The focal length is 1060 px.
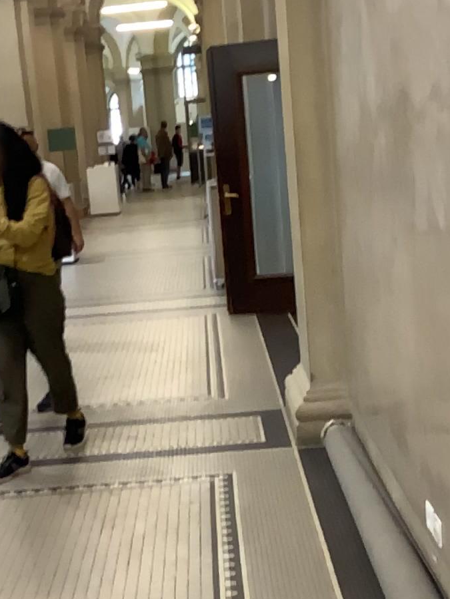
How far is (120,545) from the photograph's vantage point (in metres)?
4.01

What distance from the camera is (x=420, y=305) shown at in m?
3.19

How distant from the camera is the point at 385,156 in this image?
11.9 feet

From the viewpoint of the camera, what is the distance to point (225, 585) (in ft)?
11.8

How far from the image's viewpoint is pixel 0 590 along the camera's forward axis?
368 centimetres

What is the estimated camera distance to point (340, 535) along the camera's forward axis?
13.0 feet

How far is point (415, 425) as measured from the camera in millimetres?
3454

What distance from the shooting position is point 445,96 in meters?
2.63
